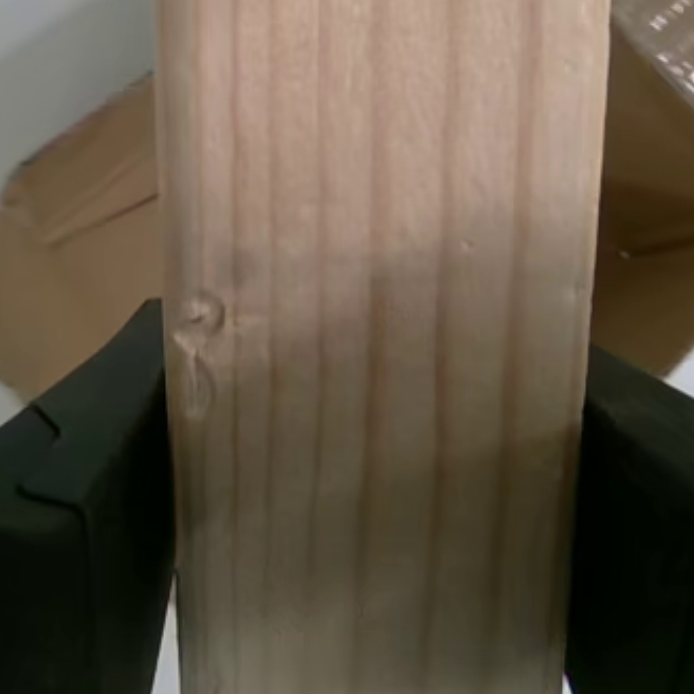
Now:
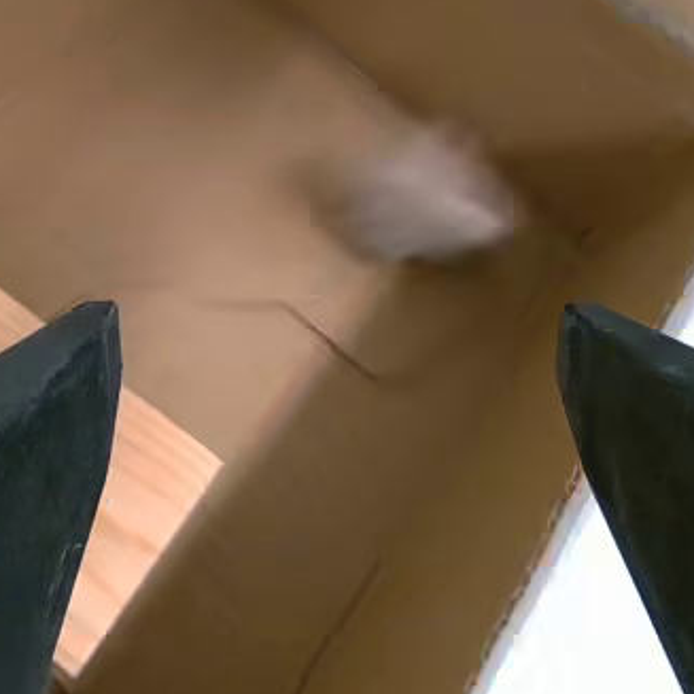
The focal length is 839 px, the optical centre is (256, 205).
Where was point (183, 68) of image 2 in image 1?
hidden
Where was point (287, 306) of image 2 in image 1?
hidden
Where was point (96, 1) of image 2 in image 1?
hidden
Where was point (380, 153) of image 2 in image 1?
hidden
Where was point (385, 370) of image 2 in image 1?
hidden
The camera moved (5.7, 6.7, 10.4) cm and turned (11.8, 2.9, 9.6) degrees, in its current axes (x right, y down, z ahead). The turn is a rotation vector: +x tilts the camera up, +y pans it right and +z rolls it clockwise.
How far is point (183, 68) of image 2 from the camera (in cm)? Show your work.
Same point in image 1: hidden, so can't triangulate
Estimated depth: about 32.5 cm
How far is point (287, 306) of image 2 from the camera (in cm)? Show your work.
Same point in image 1: hidden, so can't triangulate
Estimated depth: about 29.0 cm
